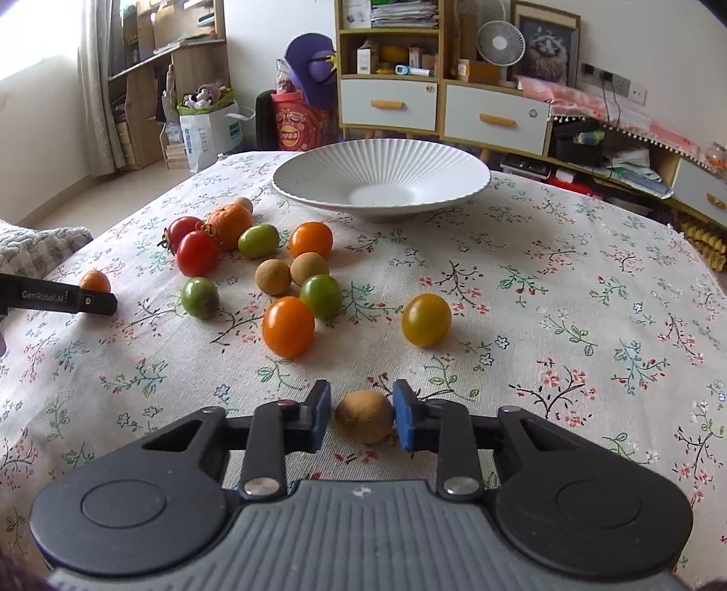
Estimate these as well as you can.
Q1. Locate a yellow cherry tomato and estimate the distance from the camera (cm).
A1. [426, 319], 18.6 cm

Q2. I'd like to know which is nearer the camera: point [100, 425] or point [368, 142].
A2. point [100, 425]

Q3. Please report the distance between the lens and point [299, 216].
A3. roughly 31.2 cm

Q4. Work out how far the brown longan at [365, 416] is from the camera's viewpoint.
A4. roughly 13.9 cm

